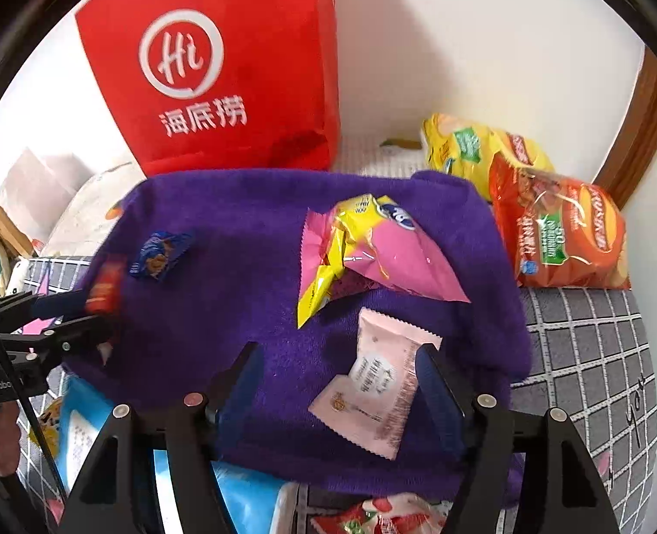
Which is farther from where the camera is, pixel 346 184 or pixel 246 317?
pixel 346 184

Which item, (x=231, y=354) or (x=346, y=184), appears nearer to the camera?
(x=231, y=354)

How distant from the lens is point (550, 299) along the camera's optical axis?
0.16 metres

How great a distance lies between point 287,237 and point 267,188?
49 mm

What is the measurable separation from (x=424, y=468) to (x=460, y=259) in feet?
0.44

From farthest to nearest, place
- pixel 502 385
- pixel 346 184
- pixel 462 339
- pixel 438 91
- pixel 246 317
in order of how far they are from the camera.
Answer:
1. pixel 438 91
2. pixel 346 184
3. pixel 246 317
4. pixel 462 339
5. pixel 502 385

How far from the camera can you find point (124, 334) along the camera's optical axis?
0.546 ft

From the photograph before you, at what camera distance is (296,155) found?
221 millimetres

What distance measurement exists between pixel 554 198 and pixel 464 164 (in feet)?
0.29

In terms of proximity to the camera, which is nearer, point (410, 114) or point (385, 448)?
point (385, 448)

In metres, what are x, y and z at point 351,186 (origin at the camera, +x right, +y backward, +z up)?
(0.018, -0.203, 0.063)

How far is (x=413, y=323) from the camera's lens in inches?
6.45

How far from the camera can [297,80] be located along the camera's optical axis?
0.16 meters

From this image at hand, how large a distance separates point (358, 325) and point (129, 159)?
470 millimetres

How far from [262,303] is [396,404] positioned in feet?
0.36

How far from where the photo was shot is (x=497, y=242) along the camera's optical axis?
15.5 centimetres

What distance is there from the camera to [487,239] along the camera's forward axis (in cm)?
15.9

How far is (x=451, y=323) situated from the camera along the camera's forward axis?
15.7 centimetres

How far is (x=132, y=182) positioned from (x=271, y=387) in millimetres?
364

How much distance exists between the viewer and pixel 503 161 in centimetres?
18.3

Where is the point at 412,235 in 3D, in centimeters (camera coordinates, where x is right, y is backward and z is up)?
(4.1, -12.6, 1.6)

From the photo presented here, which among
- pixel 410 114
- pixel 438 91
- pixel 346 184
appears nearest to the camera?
pixel 346 184

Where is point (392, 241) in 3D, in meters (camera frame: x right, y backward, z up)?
(0.031, -0.125, 0.012)
